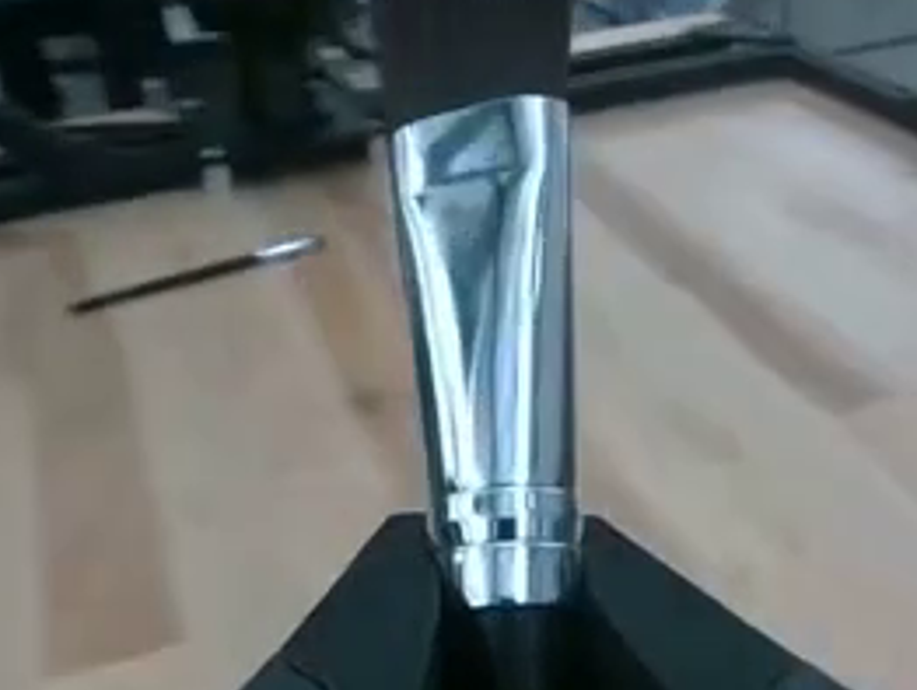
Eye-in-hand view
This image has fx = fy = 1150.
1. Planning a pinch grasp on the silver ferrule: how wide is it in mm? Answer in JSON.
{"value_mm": 13}
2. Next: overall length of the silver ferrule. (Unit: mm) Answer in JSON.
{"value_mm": 40}
